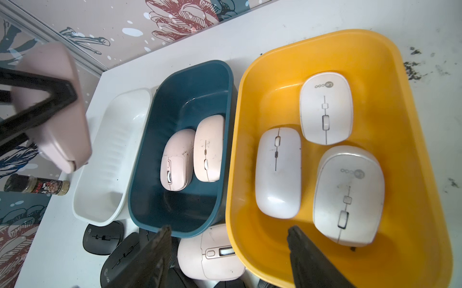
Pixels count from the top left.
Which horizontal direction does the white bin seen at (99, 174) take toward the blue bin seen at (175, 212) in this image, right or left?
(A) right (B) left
A
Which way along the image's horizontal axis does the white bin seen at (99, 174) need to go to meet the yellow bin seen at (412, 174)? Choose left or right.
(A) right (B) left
A
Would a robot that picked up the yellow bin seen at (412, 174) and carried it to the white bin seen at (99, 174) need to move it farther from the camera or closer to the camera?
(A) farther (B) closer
A
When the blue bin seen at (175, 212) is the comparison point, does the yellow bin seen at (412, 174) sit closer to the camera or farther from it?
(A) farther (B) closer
B
